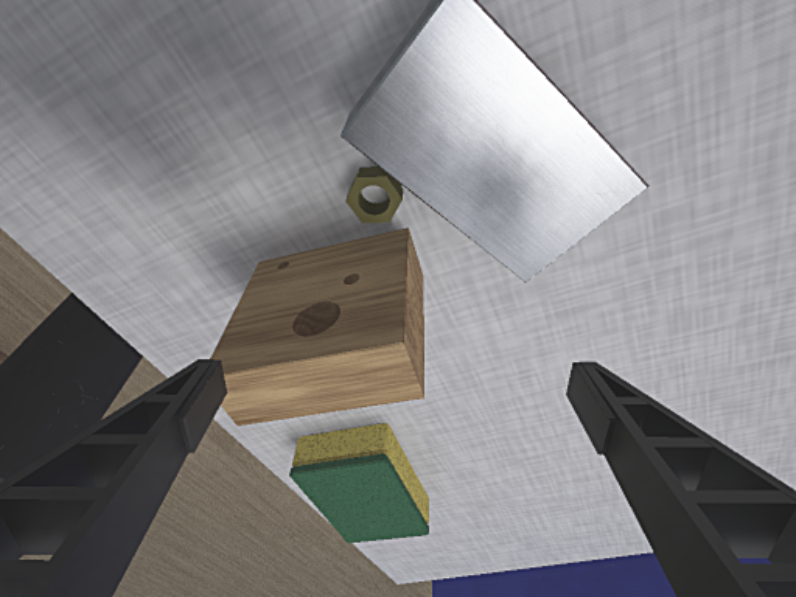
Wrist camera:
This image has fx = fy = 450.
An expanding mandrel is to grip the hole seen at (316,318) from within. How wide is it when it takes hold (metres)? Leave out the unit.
0.018
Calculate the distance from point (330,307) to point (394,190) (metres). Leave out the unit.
0.050
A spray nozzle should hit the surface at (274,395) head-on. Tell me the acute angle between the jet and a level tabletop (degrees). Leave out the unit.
90
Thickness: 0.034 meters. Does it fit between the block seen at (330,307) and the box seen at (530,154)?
No.
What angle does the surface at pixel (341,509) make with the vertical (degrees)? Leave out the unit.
90
